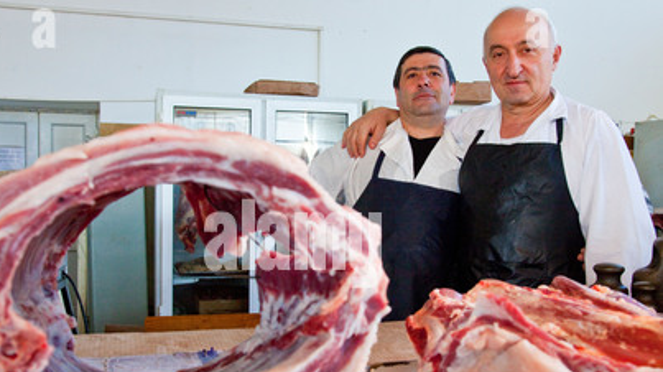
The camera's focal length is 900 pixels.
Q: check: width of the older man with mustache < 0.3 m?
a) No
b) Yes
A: a
